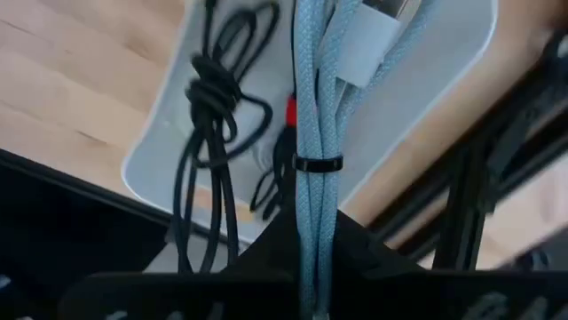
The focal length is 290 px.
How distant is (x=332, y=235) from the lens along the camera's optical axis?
0.256 feet

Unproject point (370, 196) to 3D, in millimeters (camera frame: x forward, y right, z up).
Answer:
(282, 86, -33)

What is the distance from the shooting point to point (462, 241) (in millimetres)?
208

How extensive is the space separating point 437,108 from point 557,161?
121mm

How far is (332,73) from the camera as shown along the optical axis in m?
0.076

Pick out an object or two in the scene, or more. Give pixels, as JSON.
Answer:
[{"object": "light blue cable", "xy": [316, 124]}, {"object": "thin black tie", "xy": [317, 164]}]

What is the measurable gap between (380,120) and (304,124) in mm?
133

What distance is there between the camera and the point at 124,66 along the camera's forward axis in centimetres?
22.1

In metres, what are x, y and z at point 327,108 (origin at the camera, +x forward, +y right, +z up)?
(0.077, 0.012, 0.014)

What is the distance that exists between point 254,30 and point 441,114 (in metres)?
0.162

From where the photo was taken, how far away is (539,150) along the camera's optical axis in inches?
9.52

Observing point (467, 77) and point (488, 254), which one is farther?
point (488, 254)

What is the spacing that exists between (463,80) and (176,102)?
0.228m

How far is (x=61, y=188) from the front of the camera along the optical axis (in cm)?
29.2

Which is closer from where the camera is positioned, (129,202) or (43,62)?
(43,62)

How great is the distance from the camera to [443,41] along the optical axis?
0.512 ft

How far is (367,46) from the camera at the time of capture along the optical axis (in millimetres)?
81

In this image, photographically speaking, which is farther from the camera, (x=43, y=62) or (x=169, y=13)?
(x=43, y=62)
